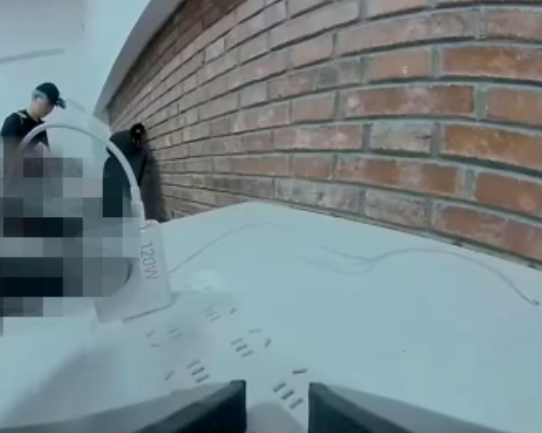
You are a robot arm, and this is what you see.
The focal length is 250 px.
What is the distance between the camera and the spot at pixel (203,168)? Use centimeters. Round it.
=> around 91 centimeters
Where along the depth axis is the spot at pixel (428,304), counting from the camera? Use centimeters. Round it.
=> around 21 centimeters
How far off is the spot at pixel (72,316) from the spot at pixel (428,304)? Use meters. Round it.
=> around 0.37 meters
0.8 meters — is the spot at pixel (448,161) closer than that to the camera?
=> yes
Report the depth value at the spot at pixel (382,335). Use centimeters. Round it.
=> around 18 centimeters
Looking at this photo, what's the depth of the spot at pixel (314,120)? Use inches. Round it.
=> around 20 inches
